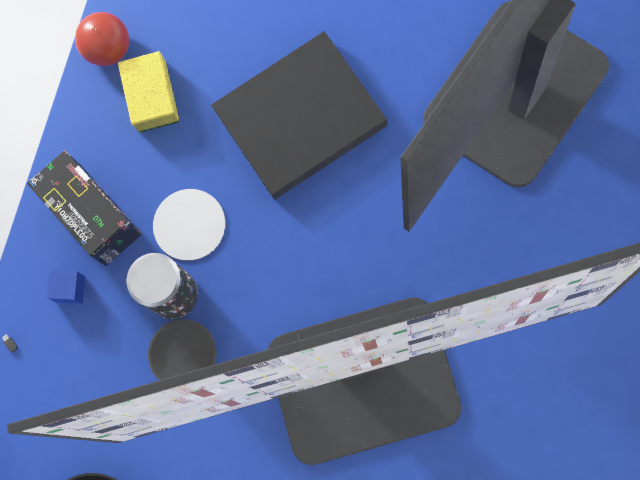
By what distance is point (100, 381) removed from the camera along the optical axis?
1447 mm

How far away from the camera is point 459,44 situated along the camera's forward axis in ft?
4.917

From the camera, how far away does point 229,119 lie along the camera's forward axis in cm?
147.4

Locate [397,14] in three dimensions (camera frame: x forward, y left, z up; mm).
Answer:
(1515, -105, 307)

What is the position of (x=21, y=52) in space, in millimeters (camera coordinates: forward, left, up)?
(2371, 636, 399)

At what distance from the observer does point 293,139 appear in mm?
1461

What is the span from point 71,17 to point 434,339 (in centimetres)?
151.5

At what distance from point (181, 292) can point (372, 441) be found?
302mm

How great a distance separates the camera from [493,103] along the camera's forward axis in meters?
1.313

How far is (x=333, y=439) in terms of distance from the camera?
1.397 metres

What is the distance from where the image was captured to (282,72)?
1.481m

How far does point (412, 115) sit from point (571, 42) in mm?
231

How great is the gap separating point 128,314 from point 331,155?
0.338 metres

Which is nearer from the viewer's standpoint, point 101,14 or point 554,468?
point 554,468

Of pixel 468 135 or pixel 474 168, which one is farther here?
pixel 474 168

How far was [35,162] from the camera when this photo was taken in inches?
59.65

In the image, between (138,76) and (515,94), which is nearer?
(515,94)
